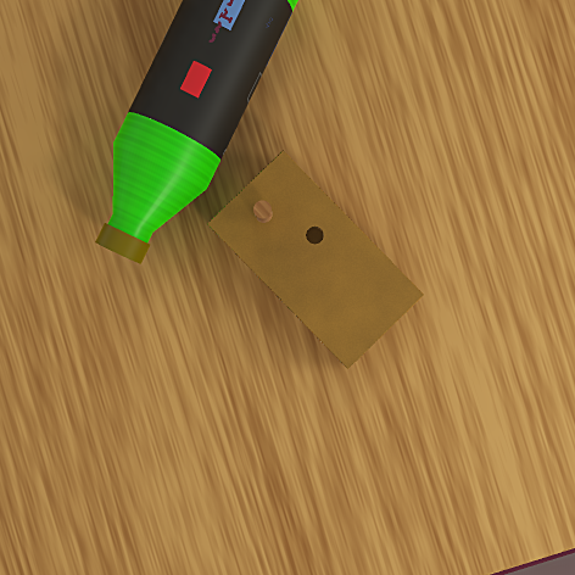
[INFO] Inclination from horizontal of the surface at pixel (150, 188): 28°
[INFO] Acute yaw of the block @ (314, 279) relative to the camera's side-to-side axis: 46°
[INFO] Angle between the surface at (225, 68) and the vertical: 60°
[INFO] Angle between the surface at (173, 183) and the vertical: 47°
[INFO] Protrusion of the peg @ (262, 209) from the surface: 2.4cm
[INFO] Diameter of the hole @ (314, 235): 1.1cm
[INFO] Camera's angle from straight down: 1°
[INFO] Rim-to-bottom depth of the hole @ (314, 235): 0.8cm
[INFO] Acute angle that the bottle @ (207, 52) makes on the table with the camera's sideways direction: 64°
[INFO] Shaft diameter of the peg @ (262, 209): 1.0cm
